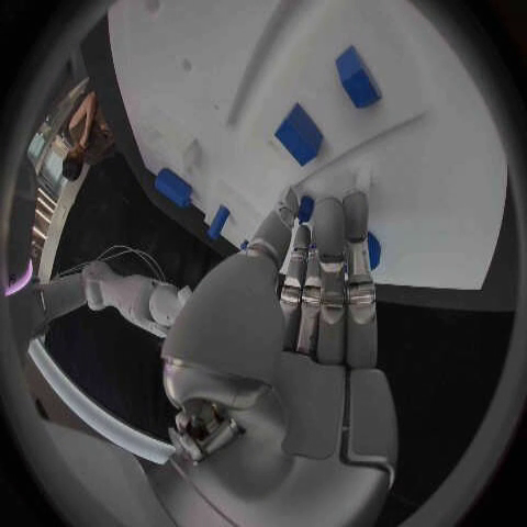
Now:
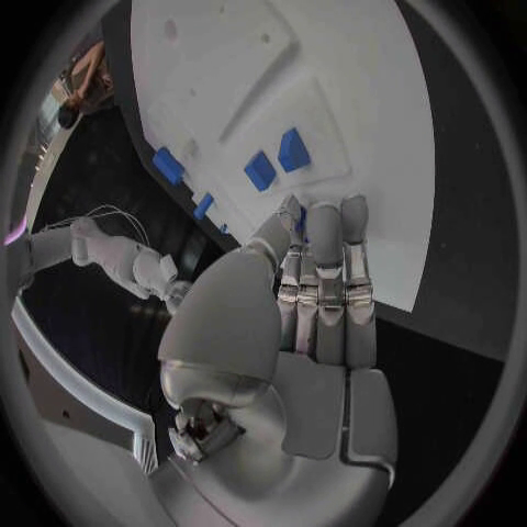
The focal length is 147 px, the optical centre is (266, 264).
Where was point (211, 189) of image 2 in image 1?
[225, 199]
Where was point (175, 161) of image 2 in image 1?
[179, 181]
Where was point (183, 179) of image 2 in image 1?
[192, 201]
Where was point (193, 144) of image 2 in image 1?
[196, 146]
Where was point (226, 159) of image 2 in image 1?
[241, 149]
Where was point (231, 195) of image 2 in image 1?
[250, 201]
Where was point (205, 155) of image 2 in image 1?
[213, 156]
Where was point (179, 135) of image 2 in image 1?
[177, 138]
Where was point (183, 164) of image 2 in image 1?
[190, 181]
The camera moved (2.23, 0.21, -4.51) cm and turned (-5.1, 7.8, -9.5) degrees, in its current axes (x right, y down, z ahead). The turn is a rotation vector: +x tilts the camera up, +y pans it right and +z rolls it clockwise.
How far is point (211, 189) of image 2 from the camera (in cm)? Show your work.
In image 1: (225, 199)
Lens distortion: too large to triangulate
Depth ≈ 20.3 cm
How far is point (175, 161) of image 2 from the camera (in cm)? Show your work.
In image 1: (179, 181)
Lens distortion: too large to triangulate
Depth ≈ 21.1 cm
